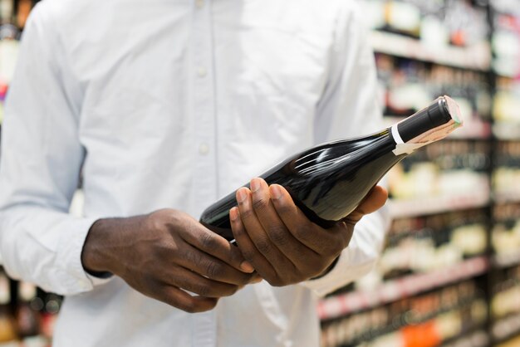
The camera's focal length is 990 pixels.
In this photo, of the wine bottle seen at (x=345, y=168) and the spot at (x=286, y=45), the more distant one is the spot at (x=286, y=45).
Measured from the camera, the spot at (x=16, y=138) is 1.28 metres away.
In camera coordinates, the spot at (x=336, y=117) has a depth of 1.32 metres.
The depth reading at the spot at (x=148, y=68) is 1.29 metres.
